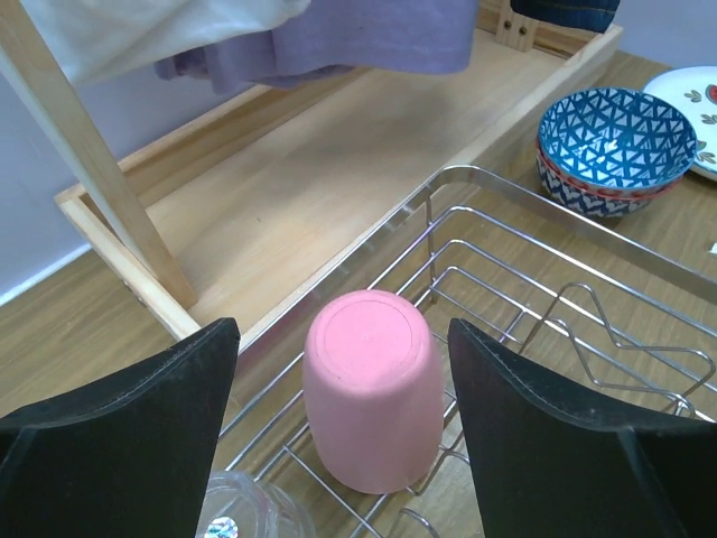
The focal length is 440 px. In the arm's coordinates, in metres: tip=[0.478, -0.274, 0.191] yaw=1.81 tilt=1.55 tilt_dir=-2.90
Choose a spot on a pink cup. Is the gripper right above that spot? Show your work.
Pink cup: pixel (373, 387)
Where the gripper would land: (349, 373)
Error right in the image ≈ 0.010 m
Error up in the image ≈ -0.006 m
Image right, in the arm's axes = (cos(yaw), sin(yaw)) = (cos(1.81), sin(1.81)) = (-0.237, 0.972)
Image up, in the arm's axes = (-sin(yaw), cos(yaw)) = (-0.972, -0.237)
Move = error right × image right + error up × image up = 0.010 × (-0.237, 0.972) + (-0.006) × (-0.972, -0.237) = (0.003, 0.011) m
Goal = tip + move = (0.478, -0.274) + (0.003, 0.011) = (0.481, -0.263) m
Length of the move = √(0.003² + 0.011²) = 0.011 m
Lined up (within 0.02 m)? 0.011 < 0.02, so yes
